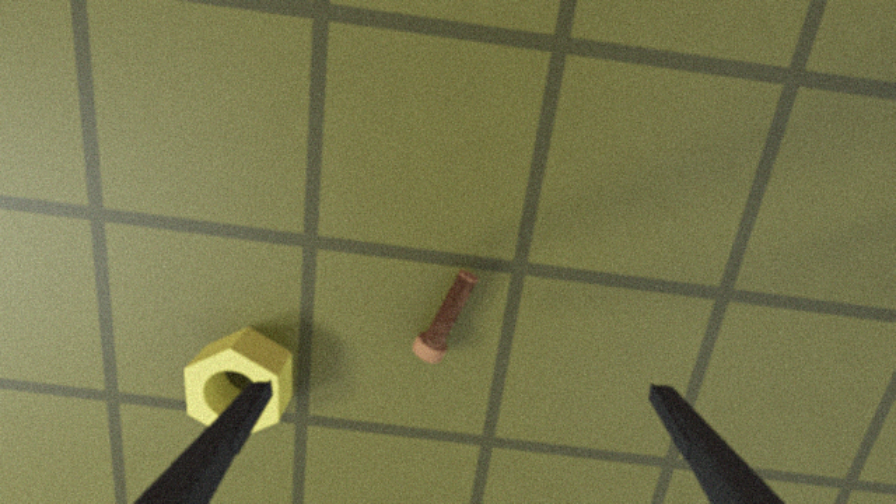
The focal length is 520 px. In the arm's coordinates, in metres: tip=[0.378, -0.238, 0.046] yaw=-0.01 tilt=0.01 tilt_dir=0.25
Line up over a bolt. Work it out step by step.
Bolt: at (444, 319)
Spot straight below the gripper: (458, 311)
Error right in the image ≈ -0.004 m
Error up in the image ≈ 0.000 m
Image right, in the arm's axes = (cos(yaw), sin(yaw)) = (cos(-0.01), sin(-0.01)) = (1.000, -0.010)
Image up, in the arm's axes = (-sin(yaw), cos(yaw)) = (0.010, 1.000)
Move = error right × image right + error up × image up = -0.004 × (1.000, -0.010) + 0.000 × (0.010, 1.000) = (-0.004, 0.000) m
Goal = tip + move = (0.378, -0.238) + (-0.004, 0.000) = (0.374, -0.238) m
Distance to move = √((-0.004)² + 0.000²) = 0.004 m
Lined up already (within 0.02 m)? 0.004 < 0.02, so yes
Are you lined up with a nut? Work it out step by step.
Nut: at (245, 359)
Spot straight below the gripper: (458, 311)
Error right in the image ≈ -0.058 m
Error up in the image ≈ -0.009 m
Image right, in the arm's axes = (cos(yaw), sin(yaw)) = (cos(-0.01), sin(-0.01)) = (1.000, -0.010)
Image up, in the arm's axes = (-sin(yaw), cos(yaw)) = (0.010, 1.000)
Move = error right × image right + error up × image up = -0.058 × (1.000, -0.010) + (-0.009) × (0.010, 1.000) = (-0.058, -0.008) m
Goal = tip + move = (0.378, -0.238) + (-0.058, -0.008) = (0.320, -0.246) m
Distance to move = √((-0.058)² + (-0.008)²) = 0.059 m
Lined up (within 0.02 m)? 0.059 ≥ 0.02, so no
